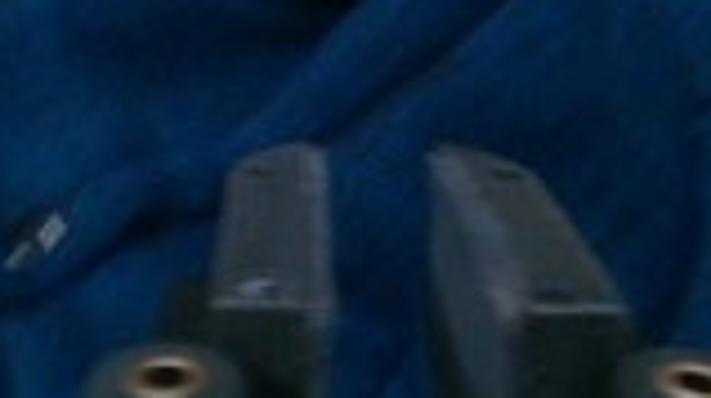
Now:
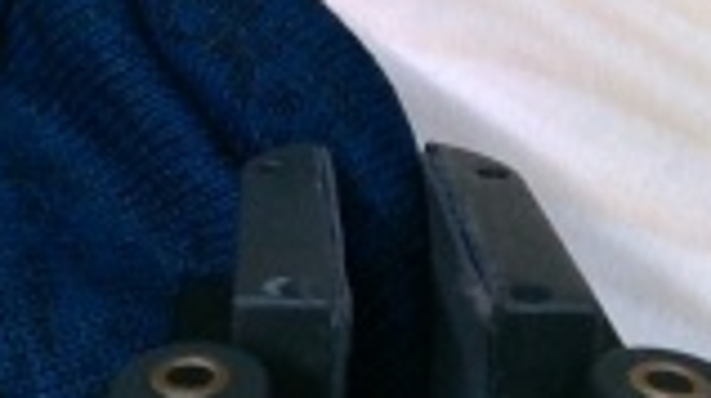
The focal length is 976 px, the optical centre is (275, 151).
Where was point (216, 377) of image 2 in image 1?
on the gripper
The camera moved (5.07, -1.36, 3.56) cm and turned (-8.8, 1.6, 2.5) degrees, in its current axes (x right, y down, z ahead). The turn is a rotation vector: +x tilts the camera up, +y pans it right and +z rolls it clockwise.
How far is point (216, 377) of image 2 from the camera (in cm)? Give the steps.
Match in image 1: it moves with the camera, so can't triangulate
Depth ≈ 6.8 cm
